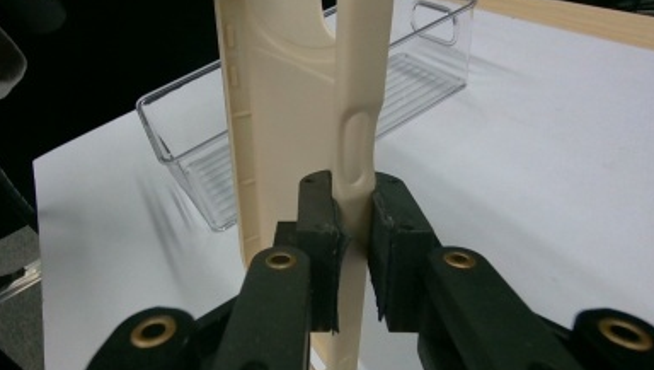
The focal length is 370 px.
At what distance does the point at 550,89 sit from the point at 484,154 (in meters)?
0.095

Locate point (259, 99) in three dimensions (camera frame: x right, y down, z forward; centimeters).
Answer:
(-2.2, -2.8, 11.9)

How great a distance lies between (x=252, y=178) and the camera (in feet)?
0.498

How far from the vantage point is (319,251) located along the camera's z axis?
69 millimetres

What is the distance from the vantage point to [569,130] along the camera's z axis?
0.267 meters

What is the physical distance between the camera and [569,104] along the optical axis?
28.5cm

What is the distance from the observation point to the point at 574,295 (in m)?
0.189

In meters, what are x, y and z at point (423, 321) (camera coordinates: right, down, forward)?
(0.019, 0.027, 0.074)

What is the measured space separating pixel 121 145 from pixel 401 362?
0.338 metres

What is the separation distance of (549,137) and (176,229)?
281 millimetres

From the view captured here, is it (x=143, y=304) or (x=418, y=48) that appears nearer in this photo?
(x=143, y=304)

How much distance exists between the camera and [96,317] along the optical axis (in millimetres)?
236

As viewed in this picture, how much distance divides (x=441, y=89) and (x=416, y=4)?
80mm

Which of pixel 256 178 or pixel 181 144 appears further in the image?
pixel 181 144

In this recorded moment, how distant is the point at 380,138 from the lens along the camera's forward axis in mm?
301

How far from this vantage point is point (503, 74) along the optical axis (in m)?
0.329

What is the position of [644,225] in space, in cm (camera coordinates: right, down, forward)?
(17.4, 2.2, 20.8)

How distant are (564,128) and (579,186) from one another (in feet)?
0.185

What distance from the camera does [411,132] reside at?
299 millimetres

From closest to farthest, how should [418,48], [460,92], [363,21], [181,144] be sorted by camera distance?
[363,21] < [460,92] < [181,144] < [418,48]

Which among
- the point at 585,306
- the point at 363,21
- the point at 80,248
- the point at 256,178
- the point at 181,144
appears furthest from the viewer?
the point at 181,144

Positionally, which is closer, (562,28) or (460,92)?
(460,92)

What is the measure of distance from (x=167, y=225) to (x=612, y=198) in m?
0.298
